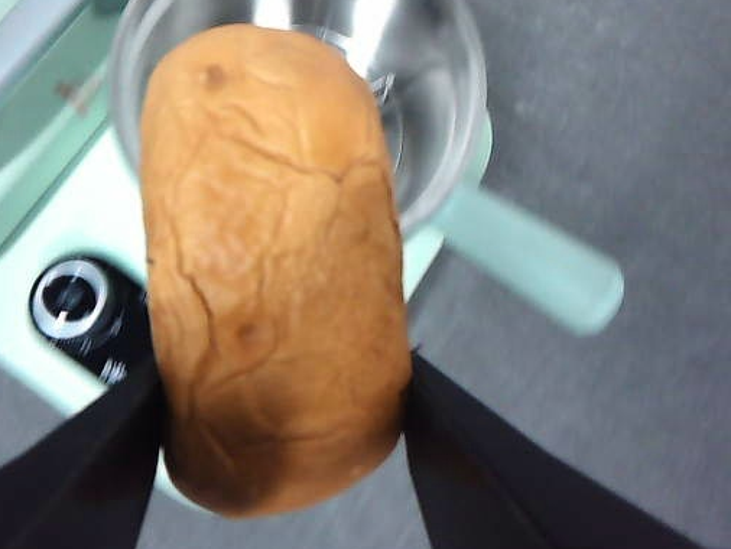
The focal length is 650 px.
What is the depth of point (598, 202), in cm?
40.7
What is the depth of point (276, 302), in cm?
10.1
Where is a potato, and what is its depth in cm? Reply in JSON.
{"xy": [276, 267], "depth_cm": 10.2}
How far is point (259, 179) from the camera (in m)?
0.104
